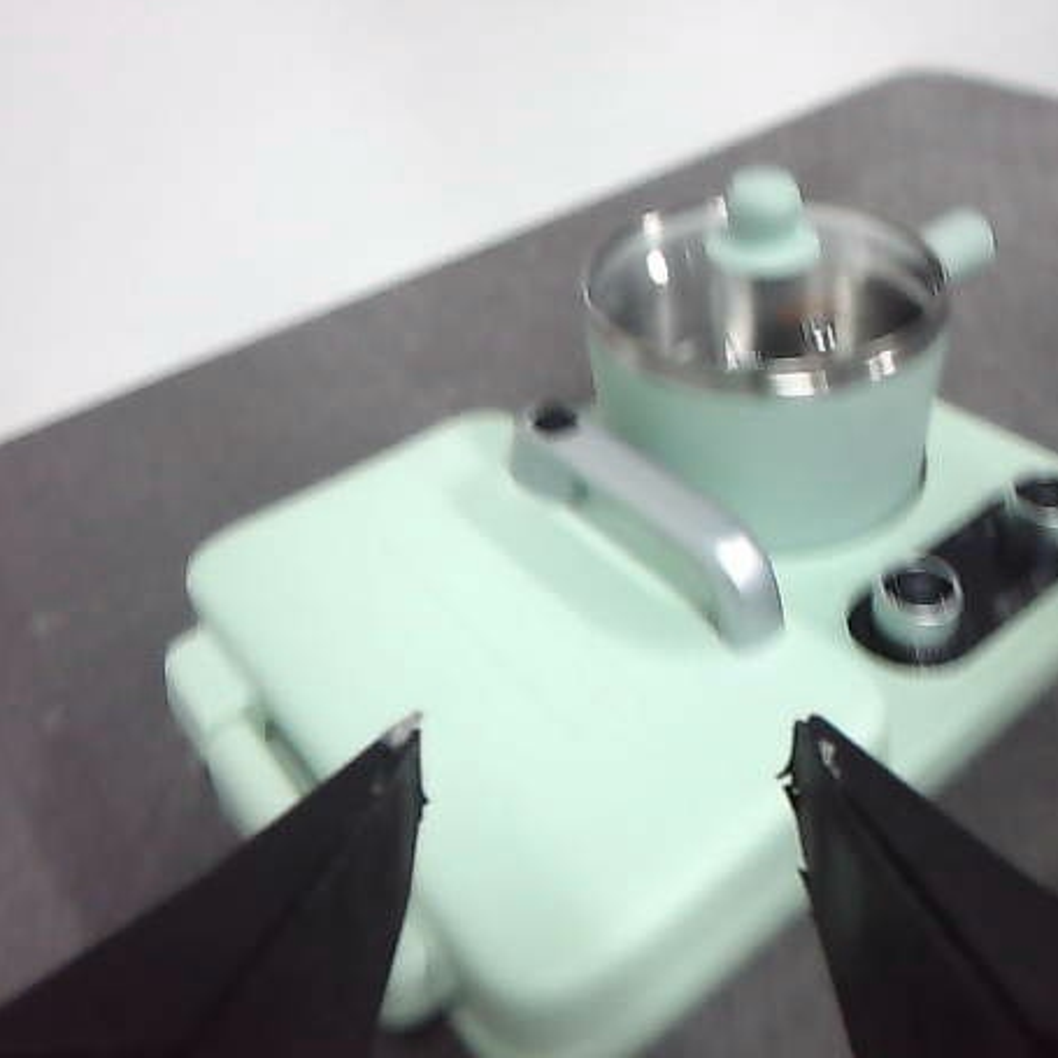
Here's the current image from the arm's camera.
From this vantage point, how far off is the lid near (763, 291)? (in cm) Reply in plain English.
Measured from the camera, the lid near (763, 291) is 44.5 cm away.
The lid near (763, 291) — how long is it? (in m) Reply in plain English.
The object referred to as the lid near (763, 291) is roughly 0.155 m long.
